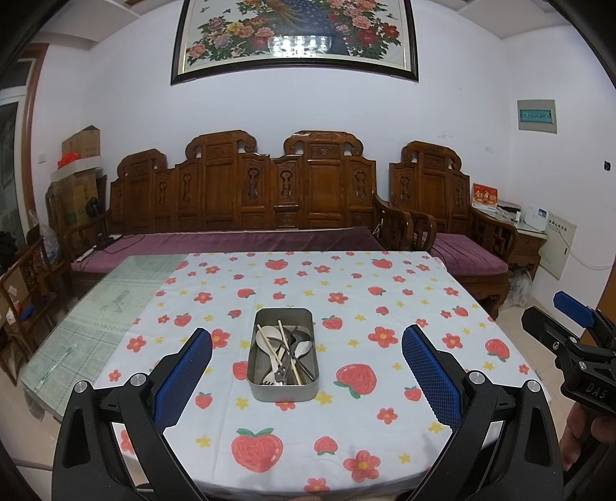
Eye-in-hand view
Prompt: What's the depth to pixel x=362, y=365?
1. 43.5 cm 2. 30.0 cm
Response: 1. 43.5 cm

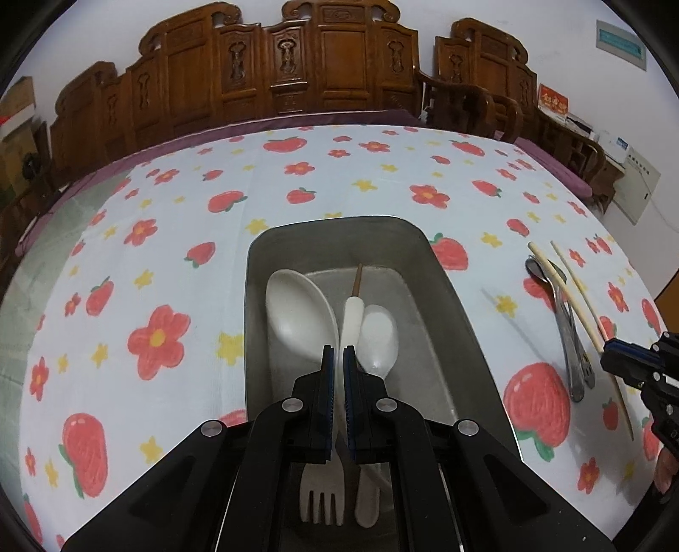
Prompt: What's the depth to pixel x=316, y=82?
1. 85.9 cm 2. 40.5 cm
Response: 1. 85.9 cm

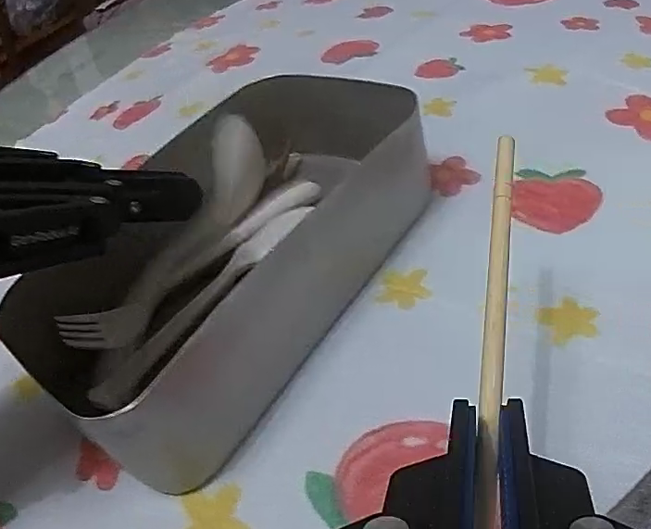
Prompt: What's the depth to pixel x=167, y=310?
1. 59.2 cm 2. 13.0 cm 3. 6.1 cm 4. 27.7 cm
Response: 4. 27.7 cm

